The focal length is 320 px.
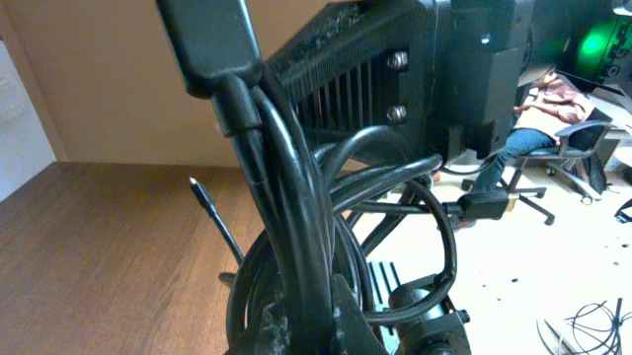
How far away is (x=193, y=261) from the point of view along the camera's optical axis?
577mm

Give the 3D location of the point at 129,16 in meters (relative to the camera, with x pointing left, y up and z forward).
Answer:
(0.395, 0.343, 0.671)

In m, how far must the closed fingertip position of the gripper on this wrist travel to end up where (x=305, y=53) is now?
0.08

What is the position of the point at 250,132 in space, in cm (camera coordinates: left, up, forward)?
(1.6, 1.1, 7.5)

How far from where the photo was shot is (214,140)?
0.84 meters

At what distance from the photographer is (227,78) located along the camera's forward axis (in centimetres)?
7.4

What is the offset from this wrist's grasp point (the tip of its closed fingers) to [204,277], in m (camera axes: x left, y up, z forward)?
(0.191, -0.137, 0.453)

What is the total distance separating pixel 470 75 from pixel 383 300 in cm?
45.8

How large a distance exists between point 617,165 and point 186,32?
3471mm

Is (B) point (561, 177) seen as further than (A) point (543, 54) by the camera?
Yes

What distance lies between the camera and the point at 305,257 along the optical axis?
0.08 meters

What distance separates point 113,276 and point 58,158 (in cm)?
49.9

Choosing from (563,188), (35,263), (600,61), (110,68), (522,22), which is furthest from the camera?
(563,188)

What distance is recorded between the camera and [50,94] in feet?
2.48

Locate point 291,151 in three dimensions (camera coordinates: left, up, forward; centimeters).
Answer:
(0.6, 0.6, 7.8)

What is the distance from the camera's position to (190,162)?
2.843 ft

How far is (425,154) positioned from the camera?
138 mm

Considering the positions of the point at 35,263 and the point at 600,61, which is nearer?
the point at 600,61

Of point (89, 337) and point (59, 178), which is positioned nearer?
point (89, 337)

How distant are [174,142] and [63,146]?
0.29 metres

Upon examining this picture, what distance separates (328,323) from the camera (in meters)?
0.08

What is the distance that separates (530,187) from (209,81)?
272.4 centimetres

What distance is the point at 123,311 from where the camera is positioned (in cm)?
48.4

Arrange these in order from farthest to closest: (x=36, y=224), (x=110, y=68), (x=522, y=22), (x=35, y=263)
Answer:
(x=110, y=68)
(x=36, y=224)
(x=35, y=263)
(x=522, y=22)

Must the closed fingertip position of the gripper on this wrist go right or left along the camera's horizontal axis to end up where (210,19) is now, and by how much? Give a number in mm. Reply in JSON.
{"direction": "left", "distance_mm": 23}

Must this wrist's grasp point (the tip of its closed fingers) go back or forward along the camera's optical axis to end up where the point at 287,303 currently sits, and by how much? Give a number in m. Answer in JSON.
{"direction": "back", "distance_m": 0.020}

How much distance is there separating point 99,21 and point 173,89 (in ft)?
0.63
